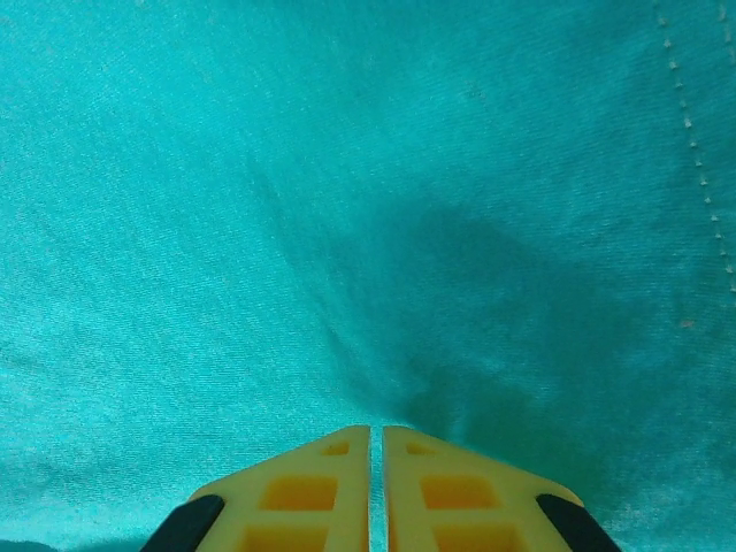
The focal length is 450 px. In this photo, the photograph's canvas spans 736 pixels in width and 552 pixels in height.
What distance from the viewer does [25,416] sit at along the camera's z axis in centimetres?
13.8

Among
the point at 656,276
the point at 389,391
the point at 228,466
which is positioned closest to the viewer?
the point at 656,276

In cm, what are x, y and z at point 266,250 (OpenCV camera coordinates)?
(-2.3, -0.7, 10.1)

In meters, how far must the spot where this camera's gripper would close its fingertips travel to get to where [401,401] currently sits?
0.011

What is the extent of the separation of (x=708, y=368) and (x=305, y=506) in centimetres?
7.2

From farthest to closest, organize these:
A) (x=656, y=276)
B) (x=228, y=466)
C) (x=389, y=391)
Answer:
(x=228, y=466) > (x=389, y=391) > (x=656, y=276)

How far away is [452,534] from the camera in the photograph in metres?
0.059

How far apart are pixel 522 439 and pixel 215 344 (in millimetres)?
75

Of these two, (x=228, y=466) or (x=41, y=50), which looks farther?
(x=228, y=466)

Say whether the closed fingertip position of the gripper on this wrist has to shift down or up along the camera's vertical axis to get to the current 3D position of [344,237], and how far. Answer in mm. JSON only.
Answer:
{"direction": "up", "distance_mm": 44}

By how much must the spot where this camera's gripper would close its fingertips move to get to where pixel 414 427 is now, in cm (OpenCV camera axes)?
(0.9, -0.2, 0.7)

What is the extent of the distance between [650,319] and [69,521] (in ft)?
0.589

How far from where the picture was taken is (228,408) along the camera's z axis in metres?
0.117

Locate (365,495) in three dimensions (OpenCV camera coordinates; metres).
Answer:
(-0.001, 0.031, 0.065)

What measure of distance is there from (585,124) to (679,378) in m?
0.047

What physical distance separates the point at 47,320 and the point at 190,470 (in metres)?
0.058

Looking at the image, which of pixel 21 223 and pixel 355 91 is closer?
pixel 355 91

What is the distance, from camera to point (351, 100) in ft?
0.279

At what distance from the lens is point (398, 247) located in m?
0.090

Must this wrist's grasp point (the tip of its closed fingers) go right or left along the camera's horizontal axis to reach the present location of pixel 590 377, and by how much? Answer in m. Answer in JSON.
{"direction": "right", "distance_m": 0.040}

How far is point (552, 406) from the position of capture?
0.088 m

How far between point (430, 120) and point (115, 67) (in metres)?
0.072

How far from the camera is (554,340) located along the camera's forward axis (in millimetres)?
84

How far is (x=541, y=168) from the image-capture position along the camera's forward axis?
77 millimetres

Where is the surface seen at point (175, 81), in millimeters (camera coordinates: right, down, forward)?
(-42, -43, 96)

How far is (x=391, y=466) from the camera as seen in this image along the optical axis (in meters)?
0.072
